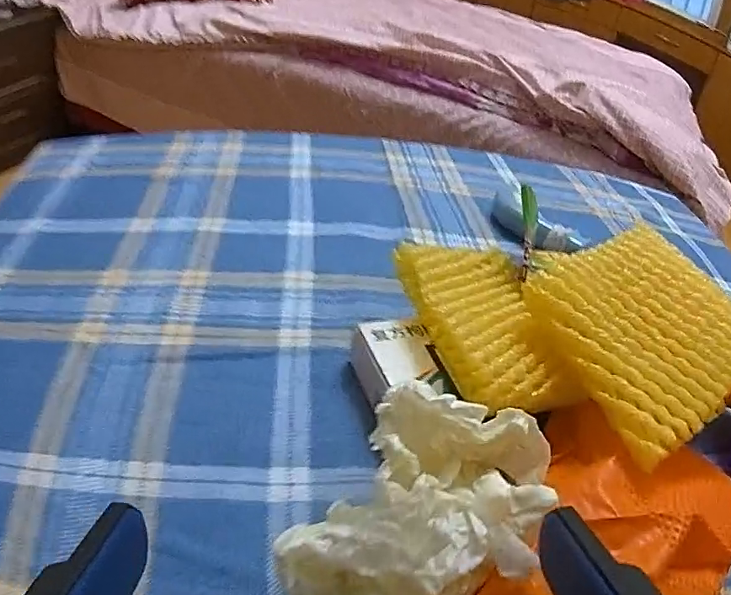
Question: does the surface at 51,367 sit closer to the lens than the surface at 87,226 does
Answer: yep

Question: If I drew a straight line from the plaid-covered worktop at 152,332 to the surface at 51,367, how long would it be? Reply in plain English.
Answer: That's roughly 4.4 centimeters.

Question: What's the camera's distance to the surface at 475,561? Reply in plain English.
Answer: Looks like 10.7 centimeters.

